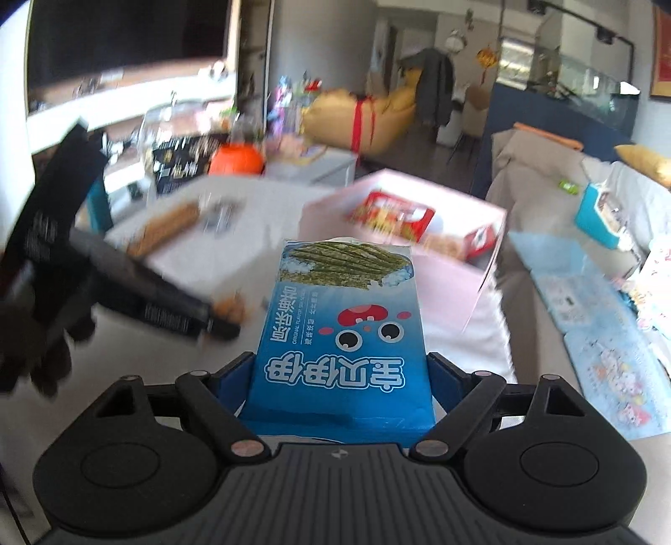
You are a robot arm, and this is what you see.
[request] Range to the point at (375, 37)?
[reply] 417.8 cm
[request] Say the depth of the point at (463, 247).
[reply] 35.3 cm
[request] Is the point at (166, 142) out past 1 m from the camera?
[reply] no
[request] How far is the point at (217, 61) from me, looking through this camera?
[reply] 188.1 cm
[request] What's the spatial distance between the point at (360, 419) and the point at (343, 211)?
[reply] 32.6 cm
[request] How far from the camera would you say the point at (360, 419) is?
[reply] 10.3 cm
